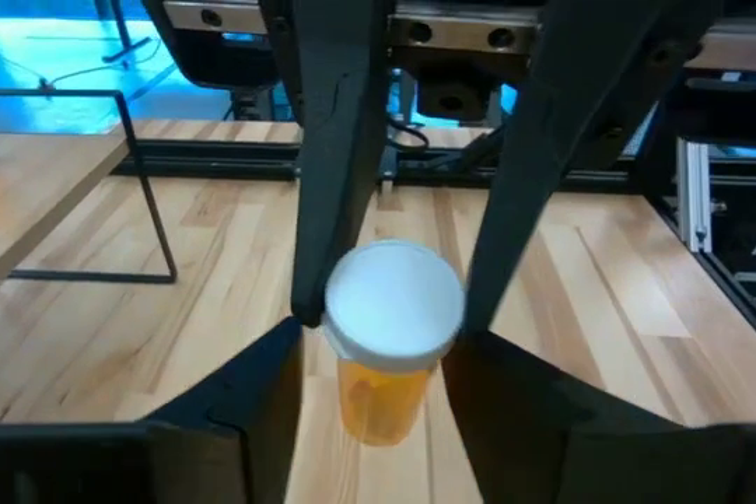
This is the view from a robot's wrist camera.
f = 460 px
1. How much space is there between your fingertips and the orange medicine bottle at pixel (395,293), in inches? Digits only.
0.9
